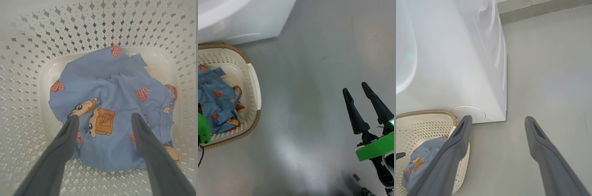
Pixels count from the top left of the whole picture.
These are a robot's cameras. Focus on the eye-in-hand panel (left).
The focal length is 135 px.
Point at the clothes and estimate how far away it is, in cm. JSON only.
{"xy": [109, 88], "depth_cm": 18.8}
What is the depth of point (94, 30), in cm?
18.3
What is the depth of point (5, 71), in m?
0.16
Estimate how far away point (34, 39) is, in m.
0.17
